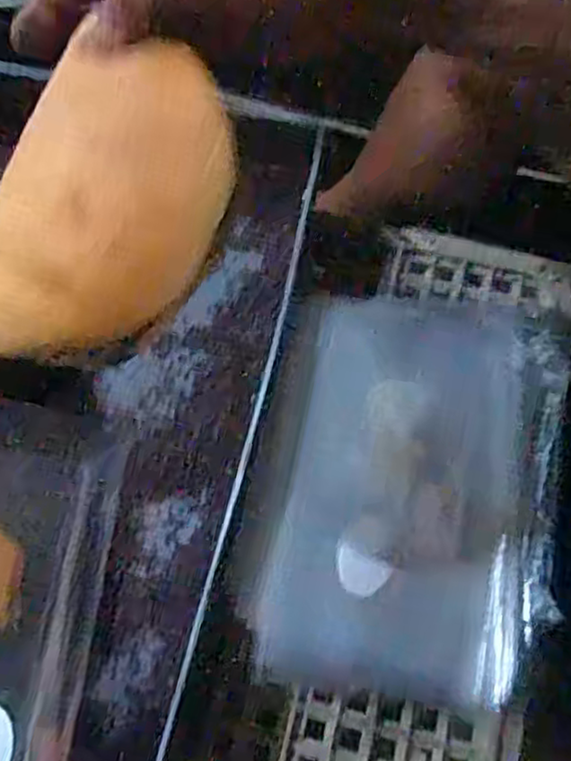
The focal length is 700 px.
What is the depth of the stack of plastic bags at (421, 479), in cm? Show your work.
Edges: (395, 297), (397, 697)
Actual size ≈ 26.0 cm
Apparent size = sqrt((397 - 395)^2 + (697 - 297)^2) = 400 px
Distance from the camera = focal length * actual size / apparent size = 700 * 26.0 / 400 = 45.5 cm
